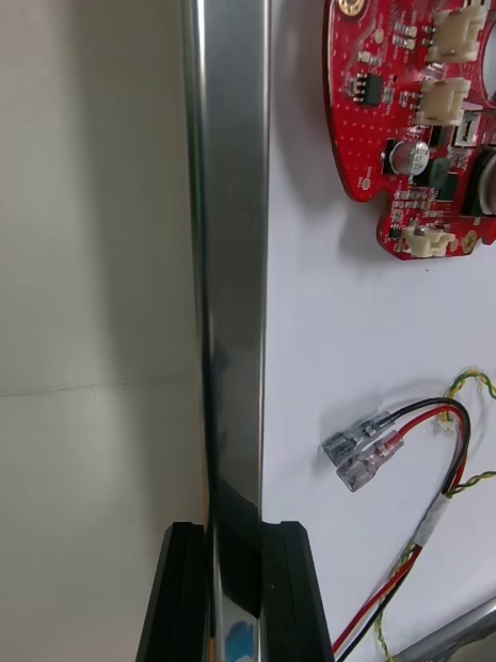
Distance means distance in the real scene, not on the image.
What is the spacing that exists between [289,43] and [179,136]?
0.110 feet

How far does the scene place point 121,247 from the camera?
103mm

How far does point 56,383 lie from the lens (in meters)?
0.11

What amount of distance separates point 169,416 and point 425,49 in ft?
0.39

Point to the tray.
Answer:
(232, 256)

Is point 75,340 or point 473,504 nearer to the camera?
point 75,340

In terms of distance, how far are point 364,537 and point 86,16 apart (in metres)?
0.21

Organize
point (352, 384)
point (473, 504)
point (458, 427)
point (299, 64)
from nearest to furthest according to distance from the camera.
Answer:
point (299, 64), point (352, 384), point (458, 427), point (473, 504)

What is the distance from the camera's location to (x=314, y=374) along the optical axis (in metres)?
0.14

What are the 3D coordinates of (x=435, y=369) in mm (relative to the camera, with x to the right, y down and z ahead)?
(72, 15, 163)

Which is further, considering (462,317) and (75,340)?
(462,317)

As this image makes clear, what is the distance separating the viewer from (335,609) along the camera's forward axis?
20.9 cm

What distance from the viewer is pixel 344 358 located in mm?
143

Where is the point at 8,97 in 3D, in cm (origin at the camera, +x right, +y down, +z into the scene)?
(-4.9, -4.7, 8.3)

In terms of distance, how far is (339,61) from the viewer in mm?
96

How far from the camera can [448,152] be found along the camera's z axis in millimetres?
118

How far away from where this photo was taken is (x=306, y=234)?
11.9 centimetres

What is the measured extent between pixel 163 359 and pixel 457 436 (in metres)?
0.14
